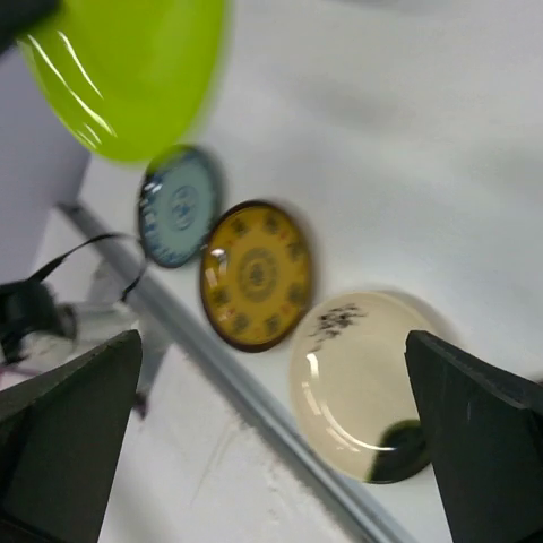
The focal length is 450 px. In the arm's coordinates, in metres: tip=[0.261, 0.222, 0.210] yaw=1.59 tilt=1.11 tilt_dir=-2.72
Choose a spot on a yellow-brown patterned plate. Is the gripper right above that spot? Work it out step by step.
Yellow-brown patterned plate: at (255, 260)
Spot straight below the gripper: (463, 336)
Error right in the image ≈ -0.198 m
Error up in the image ≈ 0.077 m
Image right, in the arm's axes = (cos(yaw), sin(yaw)) = (cos(1.59), sin(1.59)) = (-0.019, 1.000)
Image up, in the arm's axes = (-sin(yaw), cos(yaw)) = (-1.000, -0.019)
Move = error right × image right + error up × image up = -0.198 × (-0.019, 1.000) + 0.077 × (-1.000, -0.019) = (-0.073, -0.199) m
Target = tip + move = (0.261, 0.222) + (-0.073, -0.199) = (0.188, 0.023) m
Distance to move = √((-0.073)² + (-0.199)²) = 0.212 m
Lined up (within 0.02 m)? 0.212 ≥ 0.02, so no
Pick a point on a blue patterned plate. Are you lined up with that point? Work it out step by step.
Blue patterned plate: at (179, 198)
Spot straight below the gripper: (463, 336)
Error right in the image ≈ -0.317 m
Error up in the image ≈ 0.165 m
Image right, in the arm's axes = (cos(yaw), sin(yaw)) = (cos(1.59), sin(1.59)) = (-0.019, 1.000)
Image up, in the arm's axes = (-sin(yaw), cos(yaw)) = (-1.000, -0.019)
Move = error right × image right + error up × image up = -0.317 × (-0.019, 1.000) + 0.165 × (-1.000, -0.019) = (-0.159, -0.320) m
Target = tip + move = (0.261, 0.222) + (-0.159, -0.320) = (0.102, -0.098) m
Distance to move = √((-0.159)² + (-0.320)²) = 0.357 m
Lined up (within 0.02 m)? 0.357 ≥ 0.02, so no
